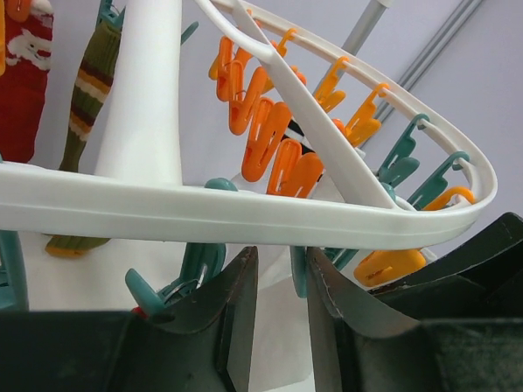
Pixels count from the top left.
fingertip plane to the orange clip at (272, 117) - 0.110 m
